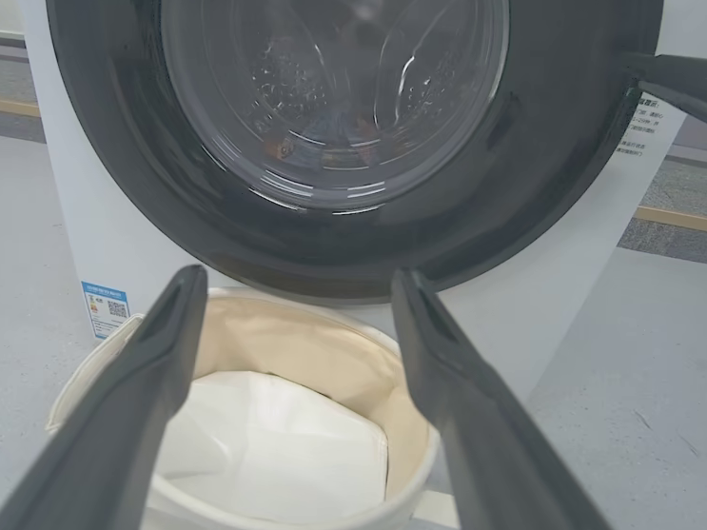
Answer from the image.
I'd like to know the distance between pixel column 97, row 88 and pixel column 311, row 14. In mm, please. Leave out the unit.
207
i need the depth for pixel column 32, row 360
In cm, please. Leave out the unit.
64.8
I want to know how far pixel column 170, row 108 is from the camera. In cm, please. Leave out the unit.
43.4
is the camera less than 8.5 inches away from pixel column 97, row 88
No.
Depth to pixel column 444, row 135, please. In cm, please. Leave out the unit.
42.0
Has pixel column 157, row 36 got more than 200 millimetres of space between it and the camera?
Yes.
